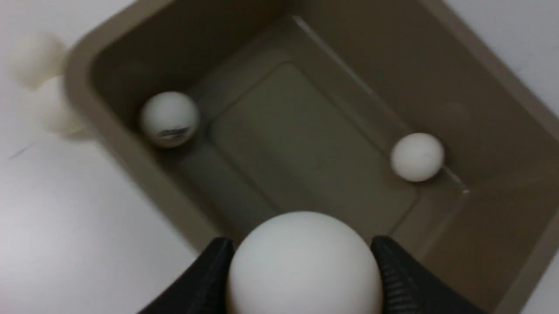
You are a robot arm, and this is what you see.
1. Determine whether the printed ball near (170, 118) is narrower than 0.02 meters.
No
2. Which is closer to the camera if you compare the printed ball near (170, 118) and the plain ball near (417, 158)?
printed ball
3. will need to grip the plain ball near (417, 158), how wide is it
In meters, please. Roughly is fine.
0.04
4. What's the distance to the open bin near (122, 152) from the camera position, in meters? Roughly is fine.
0.21
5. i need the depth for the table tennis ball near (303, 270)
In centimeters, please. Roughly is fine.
10
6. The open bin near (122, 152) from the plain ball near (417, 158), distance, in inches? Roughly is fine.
9
